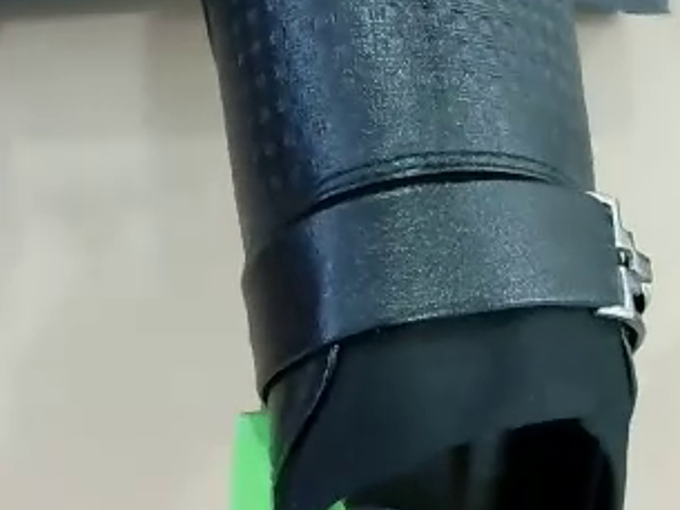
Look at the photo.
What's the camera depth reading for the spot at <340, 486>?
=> 11.9cm.
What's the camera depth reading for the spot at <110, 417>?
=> 42.1cm.
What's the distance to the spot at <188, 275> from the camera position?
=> 43.2cm.
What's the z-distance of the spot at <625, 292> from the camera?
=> 13.3cm.
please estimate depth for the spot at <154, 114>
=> 42.9cm.
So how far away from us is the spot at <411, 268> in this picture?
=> 12.3cm.
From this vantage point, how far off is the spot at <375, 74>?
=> 13.4cm.
